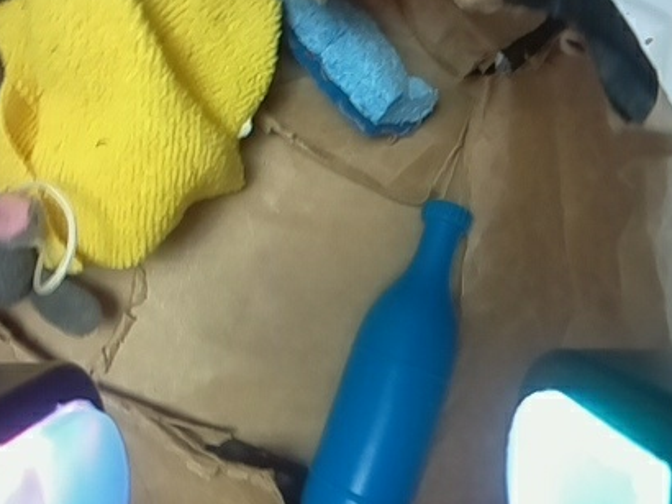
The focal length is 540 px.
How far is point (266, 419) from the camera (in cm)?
18.7
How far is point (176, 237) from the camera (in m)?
0.190
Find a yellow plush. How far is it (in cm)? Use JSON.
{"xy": [125, 87], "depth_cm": 14.0}
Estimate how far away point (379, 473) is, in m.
0.157
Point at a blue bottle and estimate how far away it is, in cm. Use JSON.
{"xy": [390, 391], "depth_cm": 16.4}
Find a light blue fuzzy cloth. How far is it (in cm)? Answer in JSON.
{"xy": [354, 63], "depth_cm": 16.9}
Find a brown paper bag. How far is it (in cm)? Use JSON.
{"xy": [289, 284], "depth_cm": 19.1}
